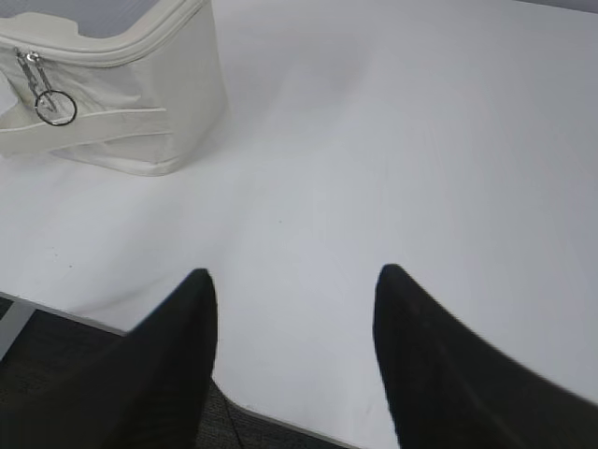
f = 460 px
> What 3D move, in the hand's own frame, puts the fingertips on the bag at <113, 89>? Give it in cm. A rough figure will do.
14 to the left, 1 up and 27 forward
